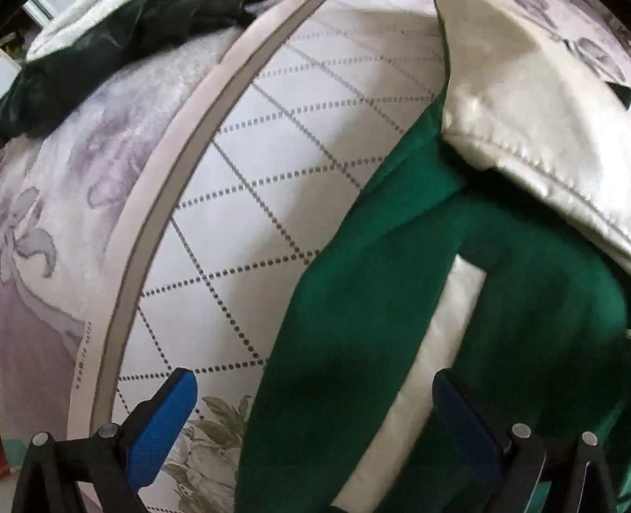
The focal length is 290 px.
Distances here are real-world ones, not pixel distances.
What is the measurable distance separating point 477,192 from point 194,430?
239 millimetres

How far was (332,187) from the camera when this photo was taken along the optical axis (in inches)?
7.16

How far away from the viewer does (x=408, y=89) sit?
0.659 feet

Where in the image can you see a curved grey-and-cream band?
(164,213)

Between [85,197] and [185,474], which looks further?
[85,197]

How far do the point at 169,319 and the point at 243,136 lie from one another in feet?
0.47

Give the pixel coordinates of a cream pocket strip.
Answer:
(428, 389)

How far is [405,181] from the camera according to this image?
142 mm

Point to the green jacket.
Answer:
[358, 343]

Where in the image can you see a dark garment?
[118,51]

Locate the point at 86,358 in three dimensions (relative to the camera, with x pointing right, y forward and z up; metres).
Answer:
(-0.193, 0.164, -0.077)

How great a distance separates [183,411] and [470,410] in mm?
103

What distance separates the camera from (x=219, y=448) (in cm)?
14.4

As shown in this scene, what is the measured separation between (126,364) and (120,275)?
68 mm

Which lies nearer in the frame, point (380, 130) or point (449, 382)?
point (449, 382)

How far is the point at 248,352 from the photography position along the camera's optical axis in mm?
160

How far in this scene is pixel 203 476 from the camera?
13.9cm

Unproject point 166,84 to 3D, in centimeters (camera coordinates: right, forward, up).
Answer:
(-15.6, 22.5, 18.6)

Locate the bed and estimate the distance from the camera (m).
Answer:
(266, 181), 0.186 m

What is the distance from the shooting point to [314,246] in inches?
6.80

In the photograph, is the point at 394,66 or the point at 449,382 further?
the point at 394,66

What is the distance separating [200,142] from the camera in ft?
0.66
